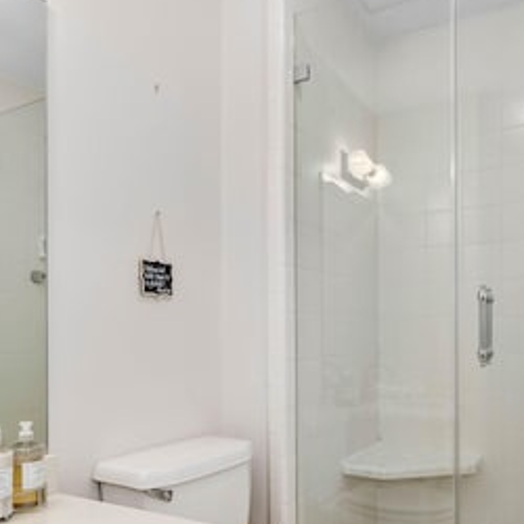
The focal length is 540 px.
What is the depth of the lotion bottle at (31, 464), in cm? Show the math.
Edge pixels: (28, 420), (28, 508)
Actual size ≈ 18.3 cm
Apparent size = 508 − 420 = 88 px
Distance = focal length × actual size / apparent size = 540 × 18.3 / 88 = 112.3 cm
